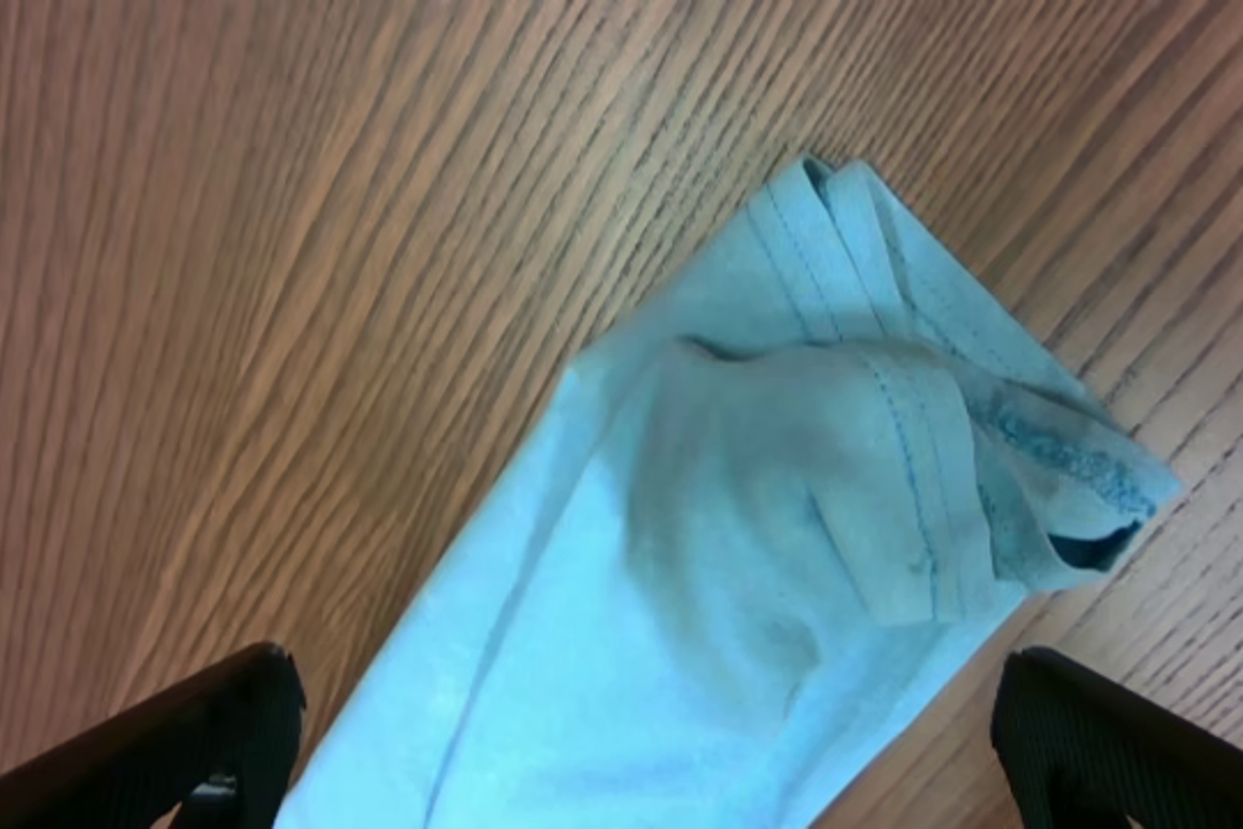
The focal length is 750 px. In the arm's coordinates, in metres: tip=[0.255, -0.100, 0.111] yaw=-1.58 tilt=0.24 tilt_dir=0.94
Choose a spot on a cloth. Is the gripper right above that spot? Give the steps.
Cloth: at (820, 464)
Spot straight below the gripper: (719, 460)
Error right in the picture ≈ 0.023 m
Error up in the picture ≈ 0.004 m
Picture right, in the arm's axes = (cos(yaw), sin(yaw)) = (cos(-1.58), sin(-1.58)) = (-0.009, -1.000)
Picture up, in the arm's axes = (-sin(yaw), cos(yaw)) = (1.000, -0.009)
Move = error right × picture right + error up × picture up = 0.023 × (-0.009, -1.000) + 0.004 × (1.000, -0.009) = (0.004, -0.023) m
Target = tip + move = (0.255, -0.100) + (0.004, -0.023) = (0.259, -0.123) m
Length of the move = √(0.004² + (-0.023)²) = 0.023 m
Lined up (within 0.02 m)? 0.023 ≥ 0.02, so no
